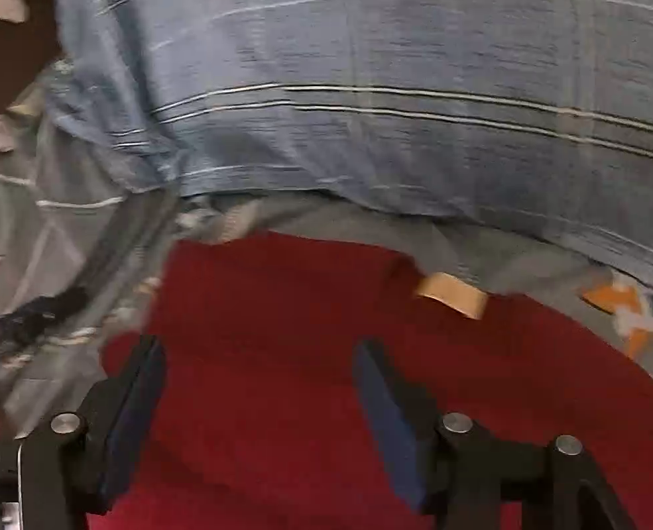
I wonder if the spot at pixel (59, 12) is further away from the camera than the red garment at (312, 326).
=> yes
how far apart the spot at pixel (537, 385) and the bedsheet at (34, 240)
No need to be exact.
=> 47 centimetres
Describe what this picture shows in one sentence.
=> A two-fingered black gripper is positioned over a piece of fabric lying on patterned cloth, with a bluish striped fabric item behind it.
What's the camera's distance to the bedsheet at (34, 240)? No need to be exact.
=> 36 centimetres
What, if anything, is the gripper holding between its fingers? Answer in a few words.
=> Nothing; its fingers are open.
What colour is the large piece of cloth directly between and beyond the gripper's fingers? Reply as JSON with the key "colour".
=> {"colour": "red"}
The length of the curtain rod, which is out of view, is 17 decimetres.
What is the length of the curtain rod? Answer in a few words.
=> 17 decimetres
